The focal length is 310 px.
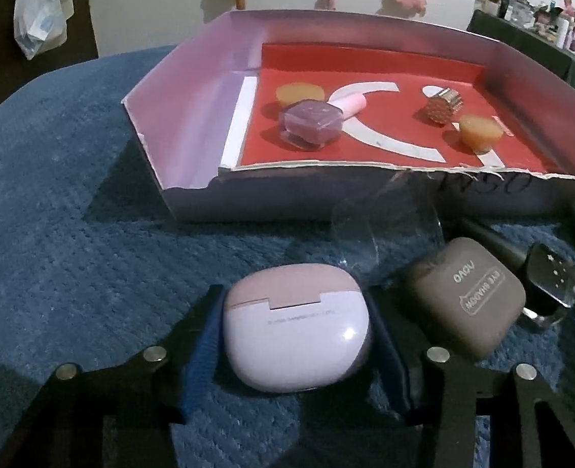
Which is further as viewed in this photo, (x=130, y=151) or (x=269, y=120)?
(x=269, y=120)

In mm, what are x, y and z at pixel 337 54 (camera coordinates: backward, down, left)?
(-277, -180, -51)

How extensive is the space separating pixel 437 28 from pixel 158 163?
1.014 ft

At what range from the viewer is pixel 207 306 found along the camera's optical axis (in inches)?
4.09

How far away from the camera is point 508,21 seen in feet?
3.129

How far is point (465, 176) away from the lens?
0.121 metres

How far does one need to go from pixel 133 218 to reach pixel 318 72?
23.3 cm

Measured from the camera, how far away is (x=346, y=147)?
0.199m

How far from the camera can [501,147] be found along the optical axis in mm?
208

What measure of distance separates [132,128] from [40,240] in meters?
0.102

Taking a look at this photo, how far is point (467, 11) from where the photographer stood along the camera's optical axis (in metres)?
1.090

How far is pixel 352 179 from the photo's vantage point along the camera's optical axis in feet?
0.398

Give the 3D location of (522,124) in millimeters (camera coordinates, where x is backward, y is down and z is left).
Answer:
(-238, -108, -239)

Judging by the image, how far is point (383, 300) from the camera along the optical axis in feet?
0.345

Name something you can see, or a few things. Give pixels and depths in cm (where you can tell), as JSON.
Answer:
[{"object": "pink-and-lilac earbud case", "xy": [294, 323], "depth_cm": 9.7}, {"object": "purple bottle", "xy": [312, 123], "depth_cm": 18.7}, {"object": "metallic cube", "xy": [441, 105], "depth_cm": 22.0}, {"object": "grey eye-shadow case", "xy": [464, 295], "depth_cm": 10.7}, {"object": "red floor", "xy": [398, 124], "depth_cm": 22.5}, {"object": "clear cup", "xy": [386, 226]}]

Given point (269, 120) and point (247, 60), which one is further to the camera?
point (247, 60)

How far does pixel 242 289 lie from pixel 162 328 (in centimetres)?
4.2

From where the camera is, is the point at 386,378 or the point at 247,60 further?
the point at 247,60
